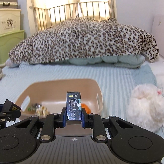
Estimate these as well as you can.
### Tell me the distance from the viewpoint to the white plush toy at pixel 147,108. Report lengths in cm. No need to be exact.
approx. 26 cm

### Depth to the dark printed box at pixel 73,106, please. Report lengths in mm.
approx. 126 mm

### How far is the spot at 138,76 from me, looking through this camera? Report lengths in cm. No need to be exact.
approx. 60 cm

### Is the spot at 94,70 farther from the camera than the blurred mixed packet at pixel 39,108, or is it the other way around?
the spot at 94,70

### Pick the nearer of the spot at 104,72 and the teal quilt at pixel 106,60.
the spot at 104,72

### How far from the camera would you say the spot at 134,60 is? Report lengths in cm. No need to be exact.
approx. 68 cm

